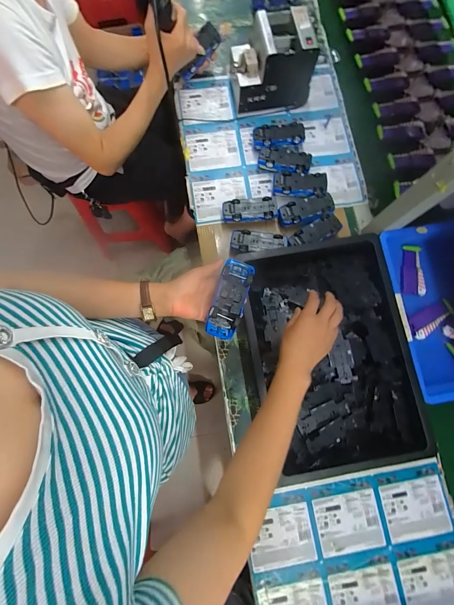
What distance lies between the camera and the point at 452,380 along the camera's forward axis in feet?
2.021

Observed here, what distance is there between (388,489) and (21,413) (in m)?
0.718

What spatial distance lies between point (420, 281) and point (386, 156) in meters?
0.335

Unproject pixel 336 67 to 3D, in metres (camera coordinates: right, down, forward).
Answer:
(0.316, -0.675, 0.784)

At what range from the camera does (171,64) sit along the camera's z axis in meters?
0.586

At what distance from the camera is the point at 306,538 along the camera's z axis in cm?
56.9

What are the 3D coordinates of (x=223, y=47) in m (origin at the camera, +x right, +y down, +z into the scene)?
(-0.011, -0.716, 0.766)

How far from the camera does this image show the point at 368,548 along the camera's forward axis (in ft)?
1.873

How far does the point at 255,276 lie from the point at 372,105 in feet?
1.973

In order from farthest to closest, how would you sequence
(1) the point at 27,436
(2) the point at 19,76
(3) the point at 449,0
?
(2) the point at 19,76 > (3) the point at 449,0 > (1) the point at 27,436

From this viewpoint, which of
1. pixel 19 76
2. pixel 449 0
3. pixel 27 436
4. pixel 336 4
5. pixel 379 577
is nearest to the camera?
pixel 27 436

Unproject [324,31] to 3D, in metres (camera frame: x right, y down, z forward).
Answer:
(0.285, -0.792, 0.796)

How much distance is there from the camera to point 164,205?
122.4 centimetres

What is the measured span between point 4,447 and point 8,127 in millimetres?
753

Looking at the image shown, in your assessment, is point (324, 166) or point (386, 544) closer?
point (386, 544)

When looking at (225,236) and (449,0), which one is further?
(225,236)

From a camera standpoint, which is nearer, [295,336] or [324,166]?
[295,336]

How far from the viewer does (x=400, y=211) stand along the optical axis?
542 millimetres

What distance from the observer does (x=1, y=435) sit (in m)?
0.155

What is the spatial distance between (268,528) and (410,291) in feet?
2.038

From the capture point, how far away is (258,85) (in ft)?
2.200

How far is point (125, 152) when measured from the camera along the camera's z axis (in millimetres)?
669

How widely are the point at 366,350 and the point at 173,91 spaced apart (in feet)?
2.694
